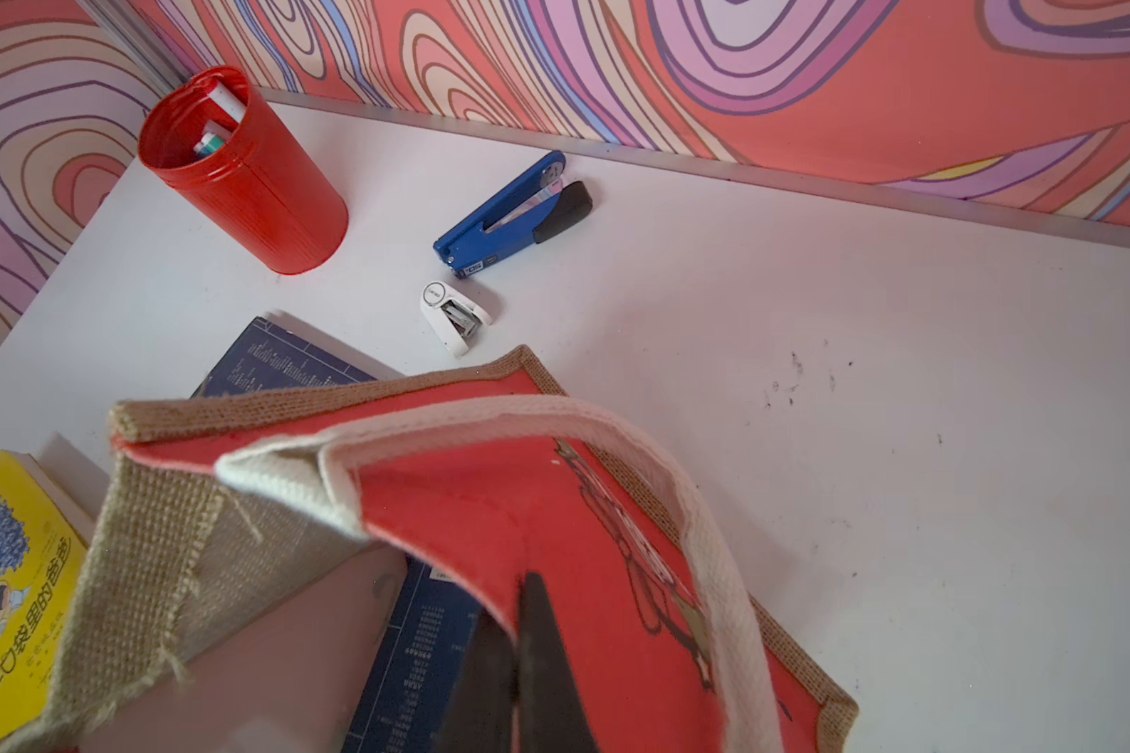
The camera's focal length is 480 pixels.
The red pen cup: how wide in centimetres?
9.8
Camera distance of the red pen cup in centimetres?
41.5
